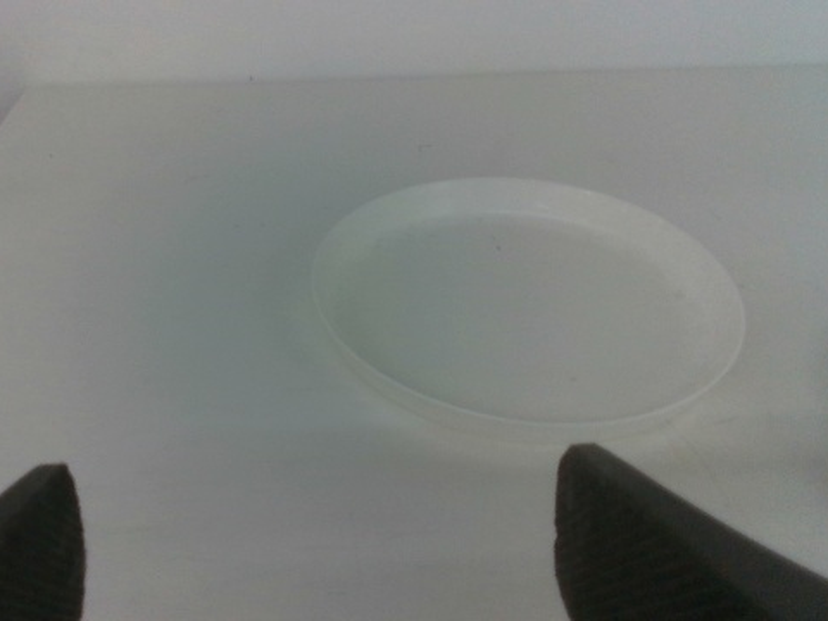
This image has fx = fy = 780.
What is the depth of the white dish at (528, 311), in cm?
34.2
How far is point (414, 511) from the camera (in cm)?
27.8
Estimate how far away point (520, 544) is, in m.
0.266
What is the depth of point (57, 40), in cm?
59.8
